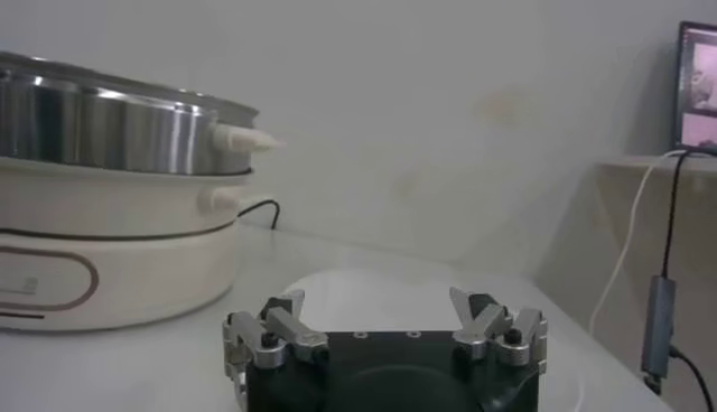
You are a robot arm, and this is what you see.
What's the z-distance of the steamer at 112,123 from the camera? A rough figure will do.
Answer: Seen from the camera, the steamer at 112,123 lies at a depth of 11 inches.
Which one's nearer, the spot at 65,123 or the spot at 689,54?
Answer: Depth-wise, of the spot at 65,123 and the spot at 689,54, the nearer is the spot at 65,123.
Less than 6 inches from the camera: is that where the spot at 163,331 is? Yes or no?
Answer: no
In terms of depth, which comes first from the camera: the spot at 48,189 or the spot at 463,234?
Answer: Of the spot at 48,189 and the spot at 463,234, the camera is closer to the spot at 48,189.
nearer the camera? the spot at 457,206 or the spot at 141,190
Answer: In this photo, of the spot at 457,206 and the spot at 141,190, the one closer to the camera is the spot at 141,190.
